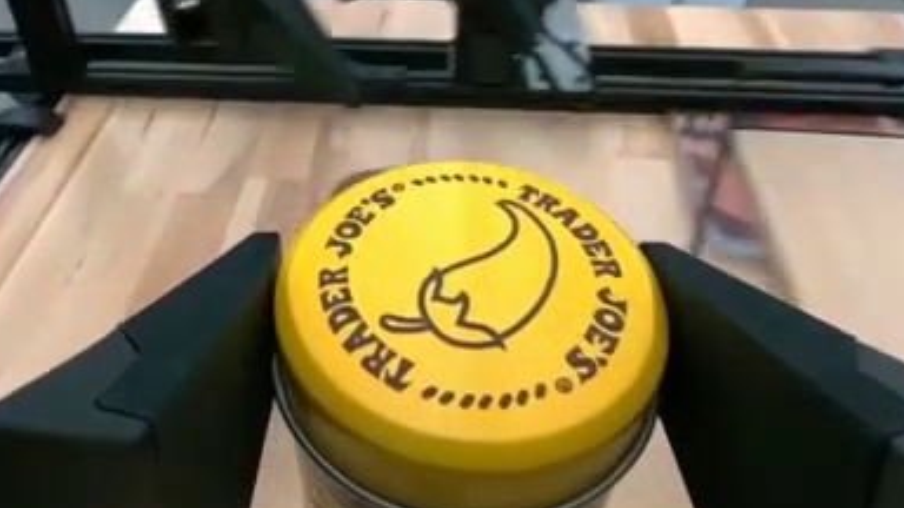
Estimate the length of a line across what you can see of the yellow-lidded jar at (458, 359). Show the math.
Actual size ≈ 4.3 cm
Endpoints: (281, 359), (665, 359)
Size in pixels = 665 - 281 = 384 px
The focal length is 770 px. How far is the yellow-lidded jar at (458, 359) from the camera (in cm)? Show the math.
Depth = focal length · actual size / size in pixels = 770 · 4.3 / 384 = 8.6 cm
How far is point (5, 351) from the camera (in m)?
0.444
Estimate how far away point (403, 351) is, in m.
0.084
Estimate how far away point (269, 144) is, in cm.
59.4
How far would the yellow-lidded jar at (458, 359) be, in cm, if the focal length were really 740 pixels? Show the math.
Depth = focal length · actual size / size in pixels = 740 · 4.3 / 384 = 8.3 cm
